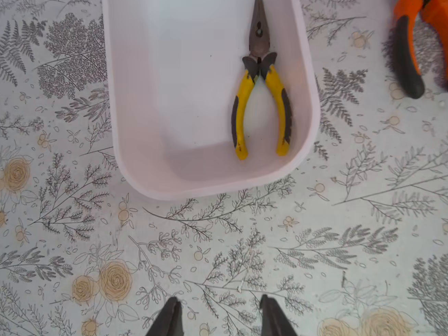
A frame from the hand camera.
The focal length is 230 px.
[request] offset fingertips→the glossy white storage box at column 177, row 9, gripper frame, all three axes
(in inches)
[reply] Left: 2.2 inches, up: 5.0 inches, forward: 9.7 inches.
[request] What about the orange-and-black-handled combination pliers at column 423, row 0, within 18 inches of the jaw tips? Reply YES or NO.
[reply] YES.
